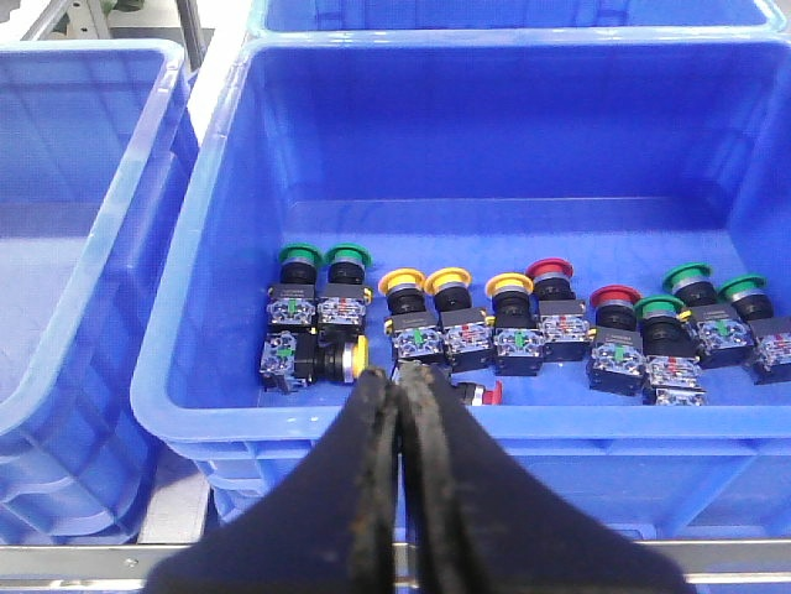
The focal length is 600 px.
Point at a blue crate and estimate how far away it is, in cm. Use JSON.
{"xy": [100, 147], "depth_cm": 52.2}
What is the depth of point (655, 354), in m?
0.431
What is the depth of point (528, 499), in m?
0.075
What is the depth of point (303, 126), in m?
0.509
